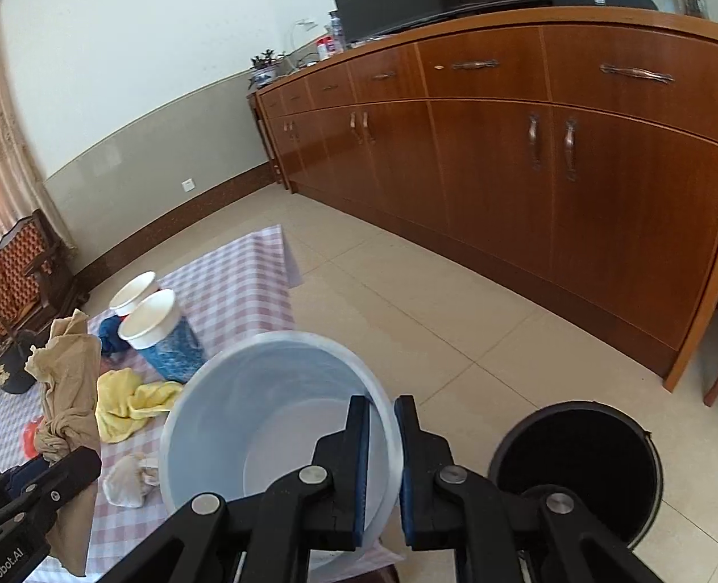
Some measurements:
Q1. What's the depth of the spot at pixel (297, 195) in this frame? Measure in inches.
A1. 88.0 in

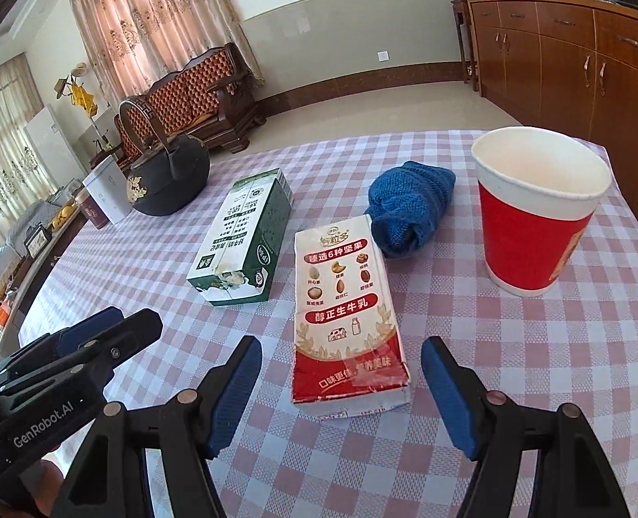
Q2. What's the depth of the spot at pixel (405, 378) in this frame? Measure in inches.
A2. 3.8 in

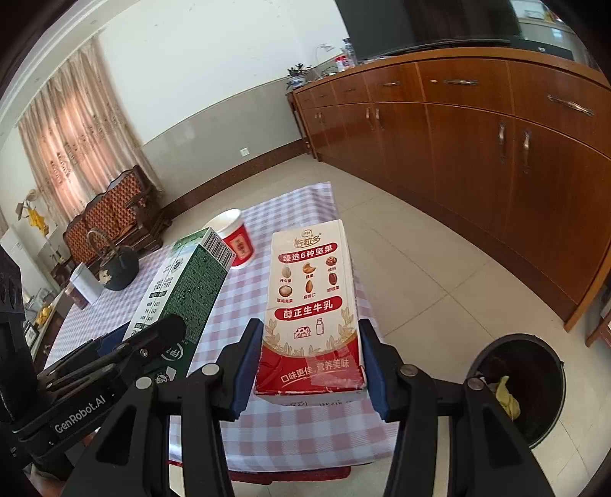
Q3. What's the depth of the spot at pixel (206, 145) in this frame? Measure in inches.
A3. 85.4 in

